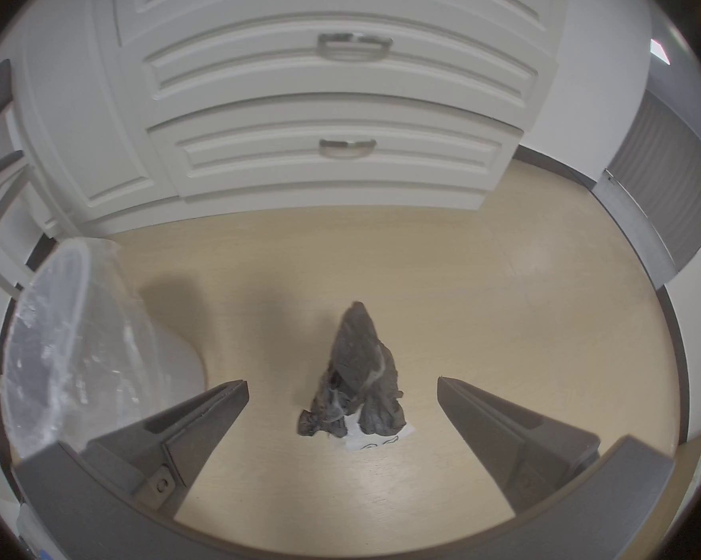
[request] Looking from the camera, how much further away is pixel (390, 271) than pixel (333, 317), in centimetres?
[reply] 6.0 cm.
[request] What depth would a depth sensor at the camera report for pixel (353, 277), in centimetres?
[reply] 39.3 cm.
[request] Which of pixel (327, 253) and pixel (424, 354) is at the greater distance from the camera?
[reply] Pixel (327, 253).
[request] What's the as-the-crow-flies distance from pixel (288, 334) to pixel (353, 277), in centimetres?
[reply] 15.9 cm.
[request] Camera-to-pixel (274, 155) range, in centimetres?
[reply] 35.6 cm.
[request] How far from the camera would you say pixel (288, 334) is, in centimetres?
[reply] 32.4 cm.
